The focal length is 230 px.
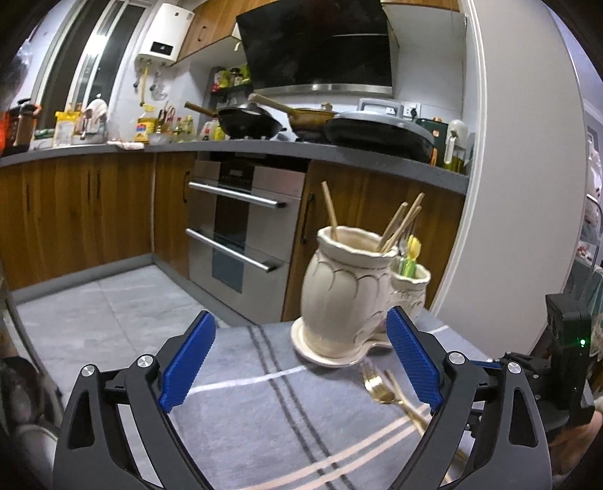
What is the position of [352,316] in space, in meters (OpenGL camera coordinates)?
(0.049, -0.065, -0.214)

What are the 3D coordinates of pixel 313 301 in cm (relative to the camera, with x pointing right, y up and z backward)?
(1.2, -5.3, -23.0)

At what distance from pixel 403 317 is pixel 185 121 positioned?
186.4 cm

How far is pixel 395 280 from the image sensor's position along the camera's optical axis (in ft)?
0.83

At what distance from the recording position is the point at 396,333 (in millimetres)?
101

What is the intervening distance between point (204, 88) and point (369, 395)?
2.11 meters

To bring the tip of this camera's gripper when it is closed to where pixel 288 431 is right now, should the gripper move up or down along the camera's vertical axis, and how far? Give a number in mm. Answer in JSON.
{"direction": "down", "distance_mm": 132}

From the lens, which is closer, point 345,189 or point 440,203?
point 440,203

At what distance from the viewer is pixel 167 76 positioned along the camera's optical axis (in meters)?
1.28

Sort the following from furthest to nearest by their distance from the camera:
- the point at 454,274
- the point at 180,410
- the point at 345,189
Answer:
the point at 345,189, the point at 454,274, the point at 180,410

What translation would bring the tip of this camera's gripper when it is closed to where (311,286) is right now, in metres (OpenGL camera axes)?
(0.010, -0.003, -0.102)

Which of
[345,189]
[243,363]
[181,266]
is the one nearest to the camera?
[243,363]

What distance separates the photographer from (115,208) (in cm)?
100.3

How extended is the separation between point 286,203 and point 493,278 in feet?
1.94

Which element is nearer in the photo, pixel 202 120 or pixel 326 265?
pixel 326 265

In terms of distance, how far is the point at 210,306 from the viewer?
1.06 m

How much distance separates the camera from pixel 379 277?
0.698ft

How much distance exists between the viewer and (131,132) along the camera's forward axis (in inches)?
48.29

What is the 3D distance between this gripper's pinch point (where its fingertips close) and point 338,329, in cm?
11.0

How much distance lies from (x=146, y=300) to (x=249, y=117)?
3.578 feet

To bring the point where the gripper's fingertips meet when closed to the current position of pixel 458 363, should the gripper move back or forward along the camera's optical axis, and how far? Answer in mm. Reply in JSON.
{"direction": "back", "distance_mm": 67}

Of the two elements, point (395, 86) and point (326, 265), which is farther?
point (395, 86)

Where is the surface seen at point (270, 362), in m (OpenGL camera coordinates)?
(-0.037, -0.132, -0.248)

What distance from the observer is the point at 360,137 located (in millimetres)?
514

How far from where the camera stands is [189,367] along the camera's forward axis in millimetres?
76

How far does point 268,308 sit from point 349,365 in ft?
2.07

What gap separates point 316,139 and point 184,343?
90.1 centimetres
